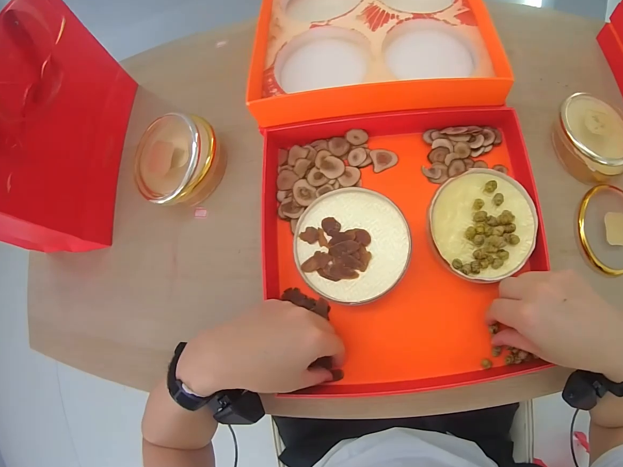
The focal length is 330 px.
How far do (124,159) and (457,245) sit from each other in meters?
0.508

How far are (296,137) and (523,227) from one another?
10.77 inches

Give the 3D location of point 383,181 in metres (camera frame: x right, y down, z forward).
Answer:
(0.081, -0.059, 0.361)

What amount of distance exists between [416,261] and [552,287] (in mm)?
155

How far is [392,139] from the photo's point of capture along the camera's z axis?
1.207 feet

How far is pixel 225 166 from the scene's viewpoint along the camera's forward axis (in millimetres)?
418

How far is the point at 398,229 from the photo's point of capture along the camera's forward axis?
31.4cm

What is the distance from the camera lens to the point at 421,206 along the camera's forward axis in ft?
1.149

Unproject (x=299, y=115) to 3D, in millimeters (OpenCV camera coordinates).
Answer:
(-16, -132, 355)

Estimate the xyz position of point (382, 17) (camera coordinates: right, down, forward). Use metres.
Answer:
(0.078, -0.273, 0.345)

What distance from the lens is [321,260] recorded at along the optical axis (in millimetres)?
327

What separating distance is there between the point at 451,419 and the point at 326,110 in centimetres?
47.4

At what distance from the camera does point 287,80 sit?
0.381 metres

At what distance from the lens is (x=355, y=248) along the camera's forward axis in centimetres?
31.8

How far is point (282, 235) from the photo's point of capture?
0.380 m

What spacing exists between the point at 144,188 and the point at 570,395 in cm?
53.7

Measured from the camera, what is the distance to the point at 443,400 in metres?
0.298
